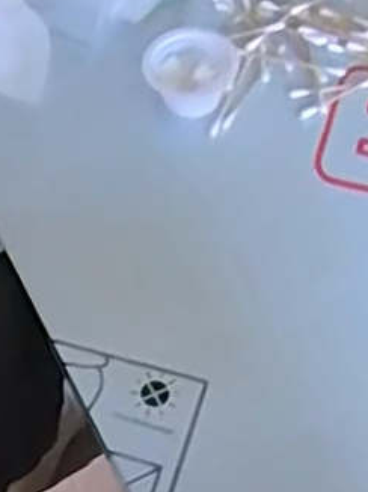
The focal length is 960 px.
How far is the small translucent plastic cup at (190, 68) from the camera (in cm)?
56.3
